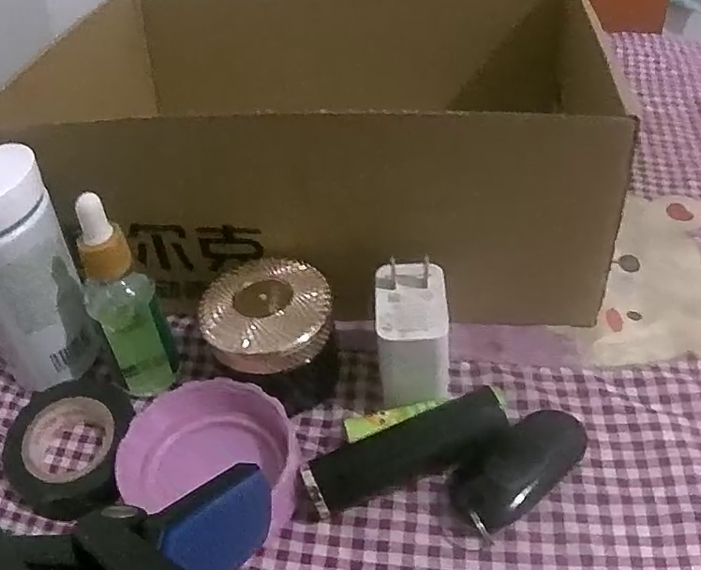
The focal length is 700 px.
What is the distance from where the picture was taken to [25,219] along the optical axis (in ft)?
0.841

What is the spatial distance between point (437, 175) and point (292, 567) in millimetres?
151

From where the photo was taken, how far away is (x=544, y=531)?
0.228 meters

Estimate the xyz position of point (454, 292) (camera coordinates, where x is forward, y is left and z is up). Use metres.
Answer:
(0.298, -0.045, -0.003)

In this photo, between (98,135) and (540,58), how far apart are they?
0.918ft

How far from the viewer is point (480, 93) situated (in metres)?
0.442

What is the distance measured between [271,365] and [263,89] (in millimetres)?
261

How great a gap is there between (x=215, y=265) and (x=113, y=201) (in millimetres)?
54

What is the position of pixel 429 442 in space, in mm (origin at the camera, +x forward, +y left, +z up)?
(238, -27, -55)

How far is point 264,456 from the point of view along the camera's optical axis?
0.264 meters

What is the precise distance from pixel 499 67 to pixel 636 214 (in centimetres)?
13.5

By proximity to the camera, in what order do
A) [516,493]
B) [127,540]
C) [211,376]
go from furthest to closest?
[211,376], [516,493], [127,540]

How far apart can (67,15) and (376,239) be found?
3.222ft

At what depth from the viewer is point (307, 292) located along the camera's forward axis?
273mm

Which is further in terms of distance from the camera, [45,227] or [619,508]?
[45,227]

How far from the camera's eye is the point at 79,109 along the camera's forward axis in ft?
1.258

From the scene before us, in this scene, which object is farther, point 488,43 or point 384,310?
point 488,43

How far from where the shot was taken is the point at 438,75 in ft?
1.442

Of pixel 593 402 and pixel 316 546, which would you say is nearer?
pixel 316 546

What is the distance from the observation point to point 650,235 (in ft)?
1.150

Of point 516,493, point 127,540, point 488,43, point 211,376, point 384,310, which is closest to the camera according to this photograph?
point 127,540

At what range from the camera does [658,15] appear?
677 millimetres

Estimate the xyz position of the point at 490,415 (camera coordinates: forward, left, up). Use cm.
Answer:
(24.0, -4.8, -4.6)
